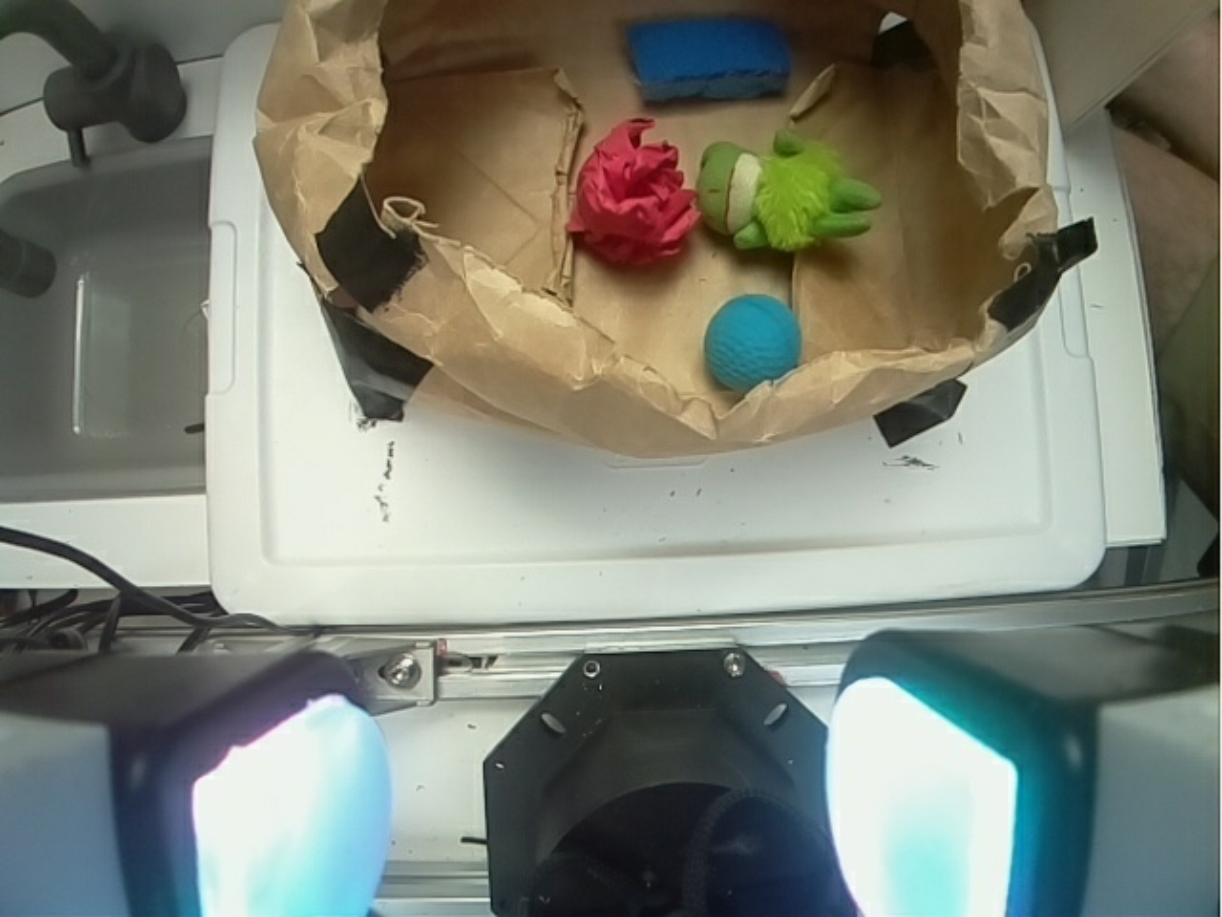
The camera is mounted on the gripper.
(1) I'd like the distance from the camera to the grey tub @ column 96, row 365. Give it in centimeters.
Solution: 36.7 centimeters
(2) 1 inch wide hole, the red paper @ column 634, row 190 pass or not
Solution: No
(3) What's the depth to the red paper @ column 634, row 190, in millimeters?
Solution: 245 millimeters
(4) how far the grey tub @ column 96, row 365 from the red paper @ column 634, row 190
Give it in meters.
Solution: 0.344 meters
